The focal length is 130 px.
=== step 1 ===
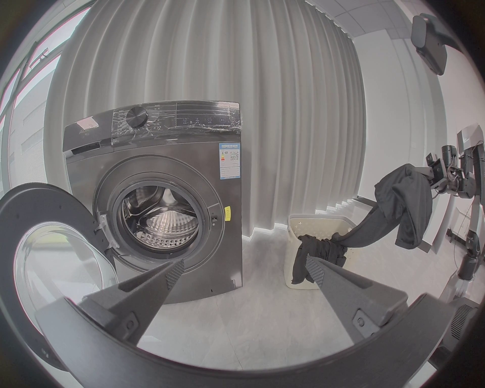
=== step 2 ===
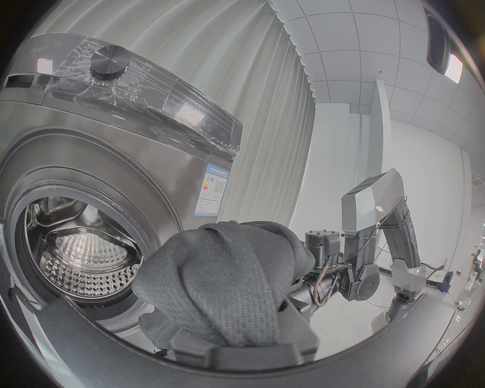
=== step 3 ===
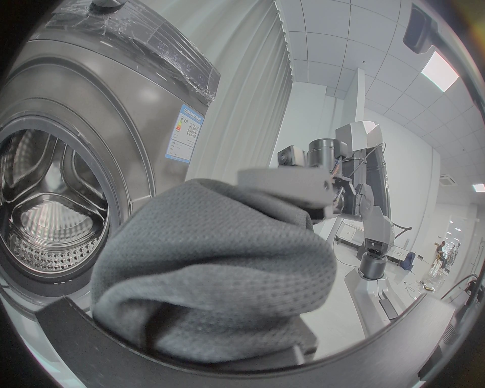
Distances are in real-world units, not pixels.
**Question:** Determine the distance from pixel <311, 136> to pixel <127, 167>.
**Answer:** The Euclidean distance from pixel <311, 136> to pixel <127, 167> measures 2553 millimeters.

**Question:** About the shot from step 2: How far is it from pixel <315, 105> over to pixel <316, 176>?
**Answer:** The vector from pixel <315, 105> to pixel <316, 176> has a length of 1441 millimeters.

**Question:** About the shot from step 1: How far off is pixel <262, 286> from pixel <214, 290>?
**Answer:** The distance separating pixel <214, 290> and pixel <262, 286> is roughly 265 millimeters.

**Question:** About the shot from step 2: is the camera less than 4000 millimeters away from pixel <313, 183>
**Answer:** Yep

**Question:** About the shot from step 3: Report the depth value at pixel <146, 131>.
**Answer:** The camera depth at pixel <146, 131> is 170 millimeters.

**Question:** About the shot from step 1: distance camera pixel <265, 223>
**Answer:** Pixel <265, 223> lies at roughly 1139 millimeters from the camera.

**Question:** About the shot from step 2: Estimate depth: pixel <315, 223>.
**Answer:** In camera coordinates, pixel <315, 223> has a depth of 2077 millimeters.

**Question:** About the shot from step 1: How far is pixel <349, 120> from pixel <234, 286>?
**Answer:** A string stretched from pixel <349, 120> to pixel <234, 286> would measure 1984 millimeters.

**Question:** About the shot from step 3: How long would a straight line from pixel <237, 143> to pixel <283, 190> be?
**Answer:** Pixel <237, 143> and pixel <283, 190> sit about 1247 millimeters from each other.

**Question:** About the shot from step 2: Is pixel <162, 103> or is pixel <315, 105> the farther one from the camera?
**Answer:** Given pixel <162, 103> and pixel <315, 105>, the farther one from the lens is pixel <315, 105>.

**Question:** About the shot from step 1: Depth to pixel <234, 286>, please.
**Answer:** The z-distance from the camera to pixel <234, 286> is 583 millimeters.

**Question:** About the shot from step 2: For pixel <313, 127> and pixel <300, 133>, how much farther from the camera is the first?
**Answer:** Measured from the camera, pixel <313, 127> sits behind pixel <300, 133> by 464 millimeters.

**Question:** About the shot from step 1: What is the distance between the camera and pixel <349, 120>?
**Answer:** In camera coordinates, pixel <349, 120> has a depth of 1165 millimeters.

